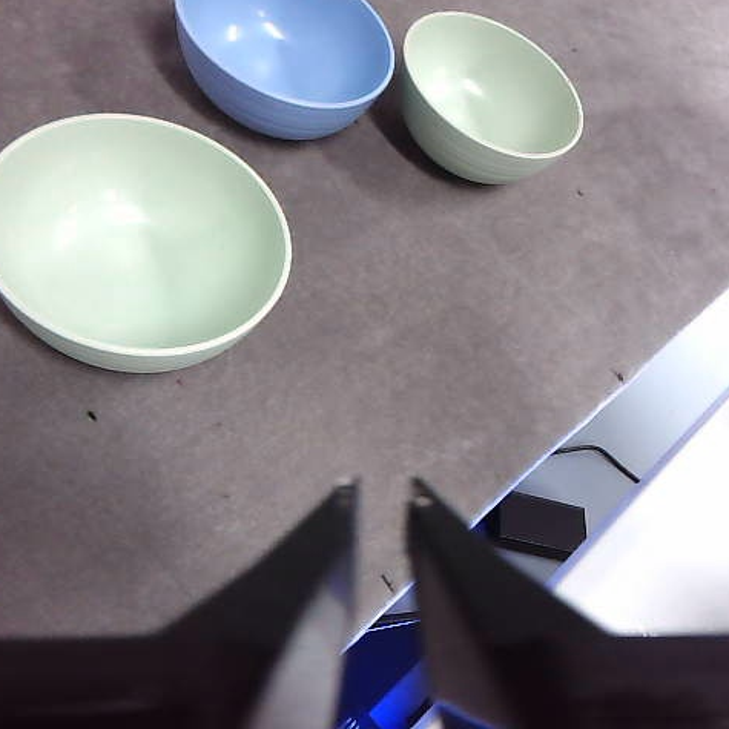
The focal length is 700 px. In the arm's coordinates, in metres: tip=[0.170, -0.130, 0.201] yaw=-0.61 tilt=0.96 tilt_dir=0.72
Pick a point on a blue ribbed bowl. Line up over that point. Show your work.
Blue ribbed bowl: pixel (281, 56)
Spot straight below the gripper: (229, 667)
Error right in the picture ≈ -0.010 m (measured parallel to the ground, though from here the point appears right of the landing spot)
Error up in the picture ≈ 0.395 m
Picture right, in the arm's axes = (cos(yaw), sin(yaw)) = (cos(-0.61), sin(-0.61)) = (0.820, -0.573)
Picture up, in the arm's axes = (-sin(yaw), cos(yaw)) = (0.573, 0.820)
Move = error right × picture right + error up × picture up = -0.010 × (0.820, -0.573) + 0.395 × (0.573, 0.820) = (0.218, 0.330) m
Target = tip + move = (0.170, -0.130) + (0.218, 0.330) = (0.388, 0.200) m
Length of the move = √(0.218² + 0.330²) = 0.396 m
Lined up already (within 0.02 m)? 0.396 ≥ 0.02, so no
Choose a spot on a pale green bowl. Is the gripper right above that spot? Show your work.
Pale green bowl: pixel (125, 237)
Spot straight below the gripper: (229, 667)
Error right in the picture ≈ -0.080 m
Error up in the picture ≈ 0.205 m
Picture right, in the arm's axes = (cos(yaw), sin(yaw)) = (cos(-0.61), sin(-0.61)) = (0.820, -0.573)
Picture up, in the arm's axes = (-sin(yaw), cos(yaw)) = (0.573, 0.820)
Move = error right × picture right + error up × picture up = -0.080 × (0.820, -0.573) + 0.205 × (0.573, 0.820) = (0.052, 0.214) m
Target = tip + move = (0.170, -0.130) + (0.052, 0.214) = (0.222, 0.084) m
Length of the move = √(0.052² + 0.214²) = 0.220 m
Lined up (within 0.02 m)? 0.220 ≥ 0.02, so no
